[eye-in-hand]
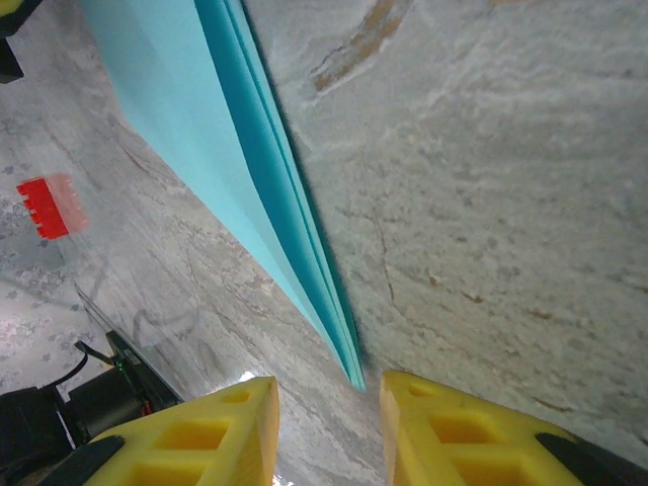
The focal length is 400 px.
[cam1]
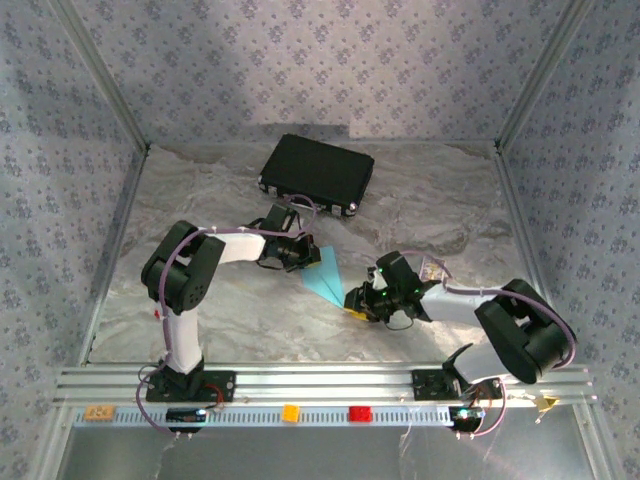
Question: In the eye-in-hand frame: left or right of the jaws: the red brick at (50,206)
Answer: Left

